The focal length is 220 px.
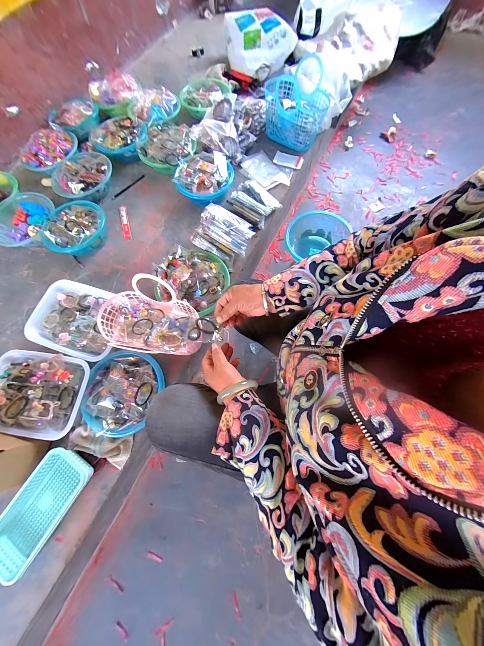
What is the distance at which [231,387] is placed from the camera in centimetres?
36.1

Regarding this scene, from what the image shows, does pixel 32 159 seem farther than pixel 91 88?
No

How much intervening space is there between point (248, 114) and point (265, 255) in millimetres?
614

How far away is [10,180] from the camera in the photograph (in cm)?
93.3

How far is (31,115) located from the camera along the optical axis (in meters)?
1.011

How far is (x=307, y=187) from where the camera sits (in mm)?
1158

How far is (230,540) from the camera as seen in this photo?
0.689 m

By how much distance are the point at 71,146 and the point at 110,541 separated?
60.54 inches

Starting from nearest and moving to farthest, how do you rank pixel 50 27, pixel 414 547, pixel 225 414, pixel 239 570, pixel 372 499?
pixel 414 547 < pixel 372 499 < pixel 225 414 < pixel 239 570 < pixel 50 27

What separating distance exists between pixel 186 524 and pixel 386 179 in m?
1.773

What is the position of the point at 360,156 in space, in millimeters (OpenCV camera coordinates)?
(668, -938, 1222)

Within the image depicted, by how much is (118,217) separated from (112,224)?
43 millimetres

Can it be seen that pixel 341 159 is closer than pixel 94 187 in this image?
No

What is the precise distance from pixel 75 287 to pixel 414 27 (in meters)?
2.414

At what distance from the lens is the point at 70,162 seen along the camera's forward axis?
898 mm

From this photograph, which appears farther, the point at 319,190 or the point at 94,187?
the point at 319,190

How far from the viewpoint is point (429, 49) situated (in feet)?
4.742

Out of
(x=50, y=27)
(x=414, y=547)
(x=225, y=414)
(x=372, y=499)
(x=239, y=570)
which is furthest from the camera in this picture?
(x=50, y=27)

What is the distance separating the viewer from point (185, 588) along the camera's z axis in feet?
2.165

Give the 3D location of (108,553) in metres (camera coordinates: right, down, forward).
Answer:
(-0.419, 0.720, 0.677)

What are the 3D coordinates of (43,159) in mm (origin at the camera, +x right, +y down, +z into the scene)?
(-831, -687, 909)

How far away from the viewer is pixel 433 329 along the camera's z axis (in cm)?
16.7

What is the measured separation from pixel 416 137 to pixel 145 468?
2.139 meters
